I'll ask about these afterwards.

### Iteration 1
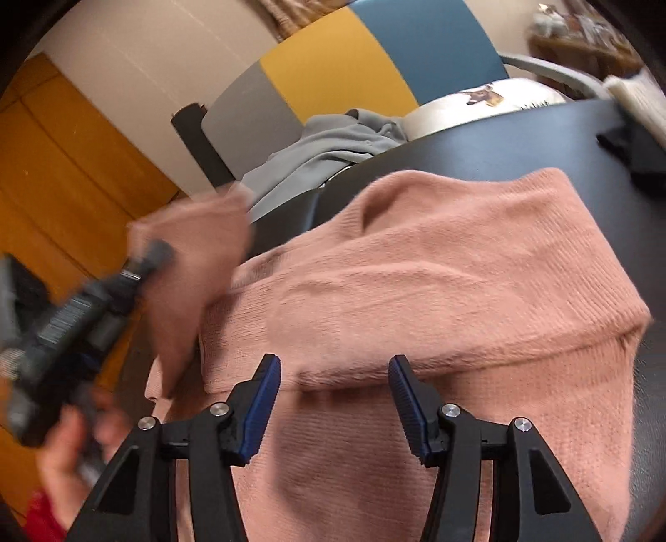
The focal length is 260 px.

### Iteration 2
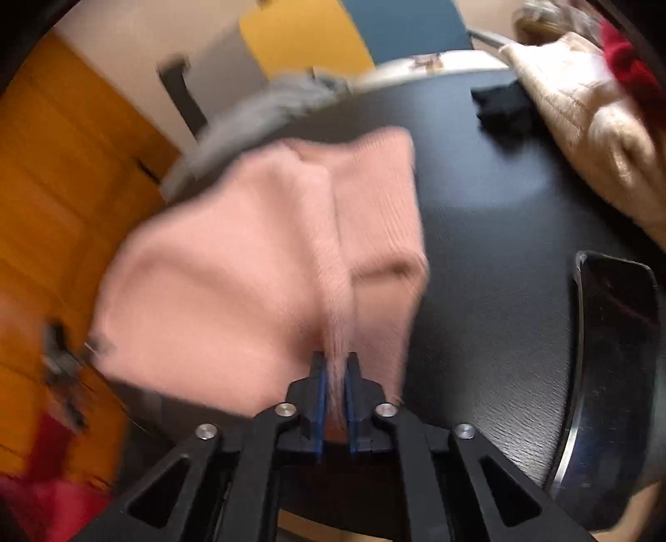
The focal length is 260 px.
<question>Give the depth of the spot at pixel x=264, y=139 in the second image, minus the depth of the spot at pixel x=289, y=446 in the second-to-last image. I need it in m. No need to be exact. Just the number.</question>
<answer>0.24</answer>
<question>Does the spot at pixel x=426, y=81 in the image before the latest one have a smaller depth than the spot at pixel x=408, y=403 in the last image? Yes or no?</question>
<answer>no</answer>
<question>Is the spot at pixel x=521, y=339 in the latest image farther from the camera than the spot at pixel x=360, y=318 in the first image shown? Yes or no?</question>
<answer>no</answer>
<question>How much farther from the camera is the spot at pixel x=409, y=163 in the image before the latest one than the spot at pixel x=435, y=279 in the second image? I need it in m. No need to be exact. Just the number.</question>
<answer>0.15</answer>
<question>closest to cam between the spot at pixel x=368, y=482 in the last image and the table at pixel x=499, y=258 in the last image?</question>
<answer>spot at pixel x=368, y=482 in the last image</answer>
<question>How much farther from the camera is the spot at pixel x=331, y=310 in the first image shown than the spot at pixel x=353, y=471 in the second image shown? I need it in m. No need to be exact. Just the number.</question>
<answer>0.07</answer>
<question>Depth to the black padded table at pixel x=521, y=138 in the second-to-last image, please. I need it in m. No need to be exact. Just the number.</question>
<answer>0.20</answer>
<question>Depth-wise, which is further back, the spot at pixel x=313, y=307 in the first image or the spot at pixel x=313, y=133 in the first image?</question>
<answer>spot at pixel x=313, y=133 in the first image</answer>
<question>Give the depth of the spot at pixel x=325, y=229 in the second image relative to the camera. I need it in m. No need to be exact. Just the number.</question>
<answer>0.14</answer>
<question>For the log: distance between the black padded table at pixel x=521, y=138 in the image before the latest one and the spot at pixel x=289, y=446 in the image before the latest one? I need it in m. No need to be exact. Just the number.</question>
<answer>0.39</answer>
